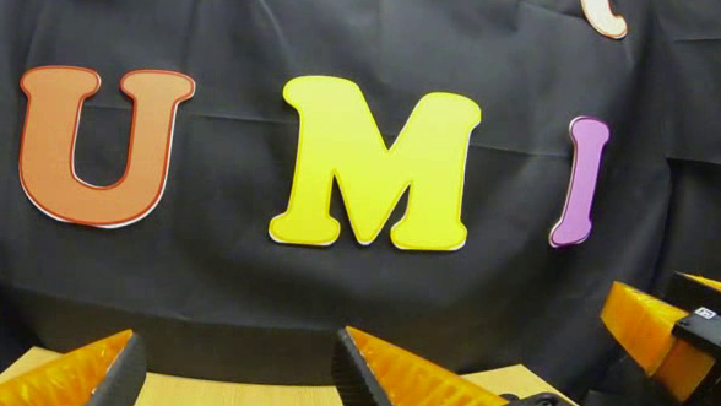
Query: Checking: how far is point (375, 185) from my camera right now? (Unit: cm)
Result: about 60.5 centimetres
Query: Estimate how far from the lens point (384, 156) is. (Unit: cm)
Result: about 60.2 centimetres
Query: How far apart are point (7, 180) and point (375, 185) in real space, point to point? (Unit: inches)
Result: about 24.0 inches
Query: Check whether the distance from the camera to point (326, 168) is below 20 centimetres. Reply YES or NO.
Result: NO
